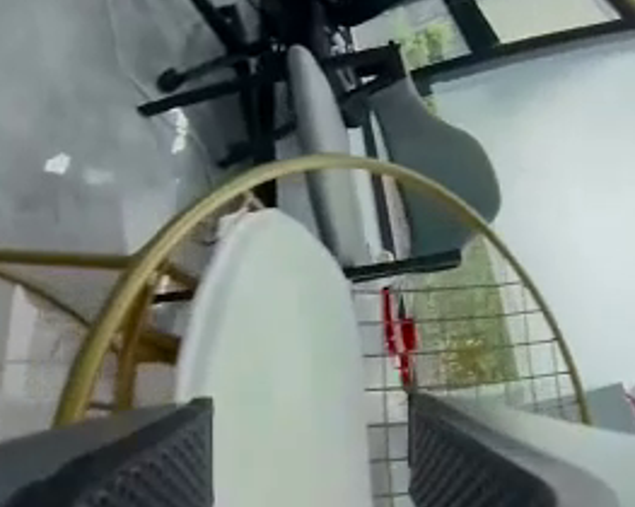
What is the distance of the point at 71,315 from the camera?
1.769ft

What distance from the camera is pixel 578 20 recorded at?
1.403 metres

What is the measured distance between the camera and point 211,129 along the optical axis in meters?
1.059

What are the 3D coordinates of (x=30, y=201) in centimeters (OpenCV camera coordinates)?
(-46.6, -7.5, 49.3)

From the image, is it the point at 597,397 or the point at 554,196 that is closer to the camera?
the point at 597,397

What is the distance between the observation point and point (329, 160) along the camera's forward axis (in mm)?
296

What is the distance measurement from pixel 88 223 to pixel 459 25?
74.23 inches

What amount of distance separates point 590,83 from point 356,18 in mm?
1085

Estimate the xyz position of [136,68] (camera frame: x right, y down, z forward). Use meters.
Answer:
(-0.448, -0.449, 0.769)

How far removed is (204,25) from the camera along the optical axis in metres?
1.102

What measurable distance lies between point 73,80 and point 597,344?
64.51 inches

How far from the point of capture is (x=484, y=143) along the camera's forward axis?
141.2 centimetres

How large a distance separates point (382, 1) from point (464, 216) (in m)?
1.117

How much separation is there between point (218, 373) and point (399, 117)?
0.874 metres

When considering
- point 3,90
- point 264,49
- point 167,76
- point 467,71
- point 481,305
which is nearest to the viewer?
point 3,90

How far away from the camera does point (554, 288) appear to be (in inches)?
45.59

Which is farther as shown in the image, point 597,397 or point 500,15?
point 500,15

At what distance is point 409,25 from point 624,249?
1.674 metres

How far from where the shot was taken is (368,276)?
0.630 meters

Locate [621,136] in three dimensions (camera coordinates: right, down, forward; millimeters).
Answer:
(1238, -446, 1179)

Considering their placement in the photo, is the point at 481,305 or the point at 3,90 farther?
the point at 481,305

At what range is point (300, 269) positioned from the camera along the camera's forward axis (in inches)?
11.53

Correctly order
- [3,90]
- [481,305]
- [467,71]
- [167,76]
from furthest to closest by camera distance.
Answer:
[467,71] → [481,305] → [167,76] → [3,90]
